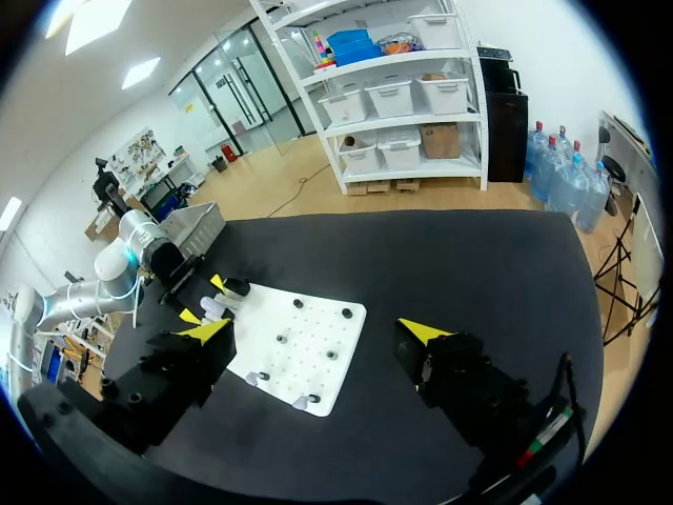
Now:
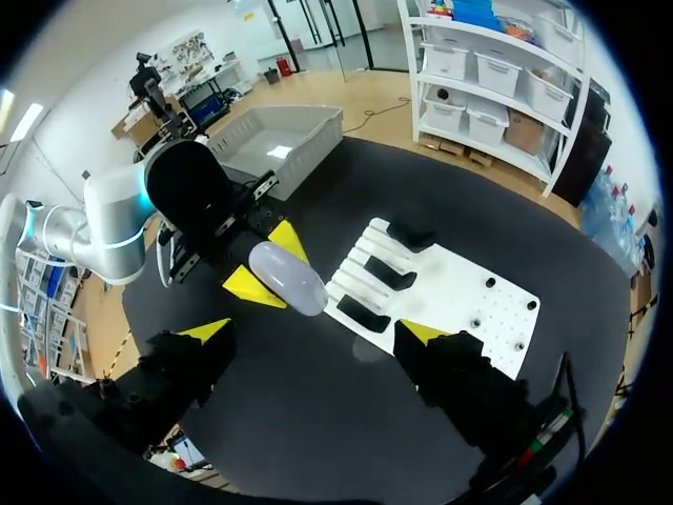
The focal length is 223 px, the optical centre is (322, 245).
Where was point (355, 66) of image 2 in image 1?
[289, 137]
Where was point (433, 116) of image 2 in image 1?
[352, 164]
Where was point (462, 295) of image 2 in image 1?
[274, 319]
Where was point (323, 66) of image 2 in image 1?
[263, 144]
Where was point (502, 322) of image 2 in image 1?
[312, 335]
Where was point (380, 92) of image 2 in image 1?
[311, 156]
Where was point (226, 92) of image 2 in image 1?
[182, 187]
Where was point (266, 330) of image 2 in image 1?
hidden
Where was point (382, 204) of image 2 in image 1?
[235, 268]
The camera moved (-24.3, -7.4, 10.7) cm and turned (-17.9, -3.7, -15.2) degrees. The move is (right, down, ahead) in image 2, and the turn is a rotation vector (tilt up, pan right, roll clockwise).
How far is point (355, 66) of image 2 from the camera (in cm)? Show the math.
Same point in image 1: (289, 137)
Lens distortion: too large to triangulate
Depth ~ 265.7 cm
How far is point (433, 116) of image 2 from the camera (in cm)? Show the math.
Same point in image 1: (352, 164)
Lens distortion: too large to triangulate
Depth ~ 124.3 cm
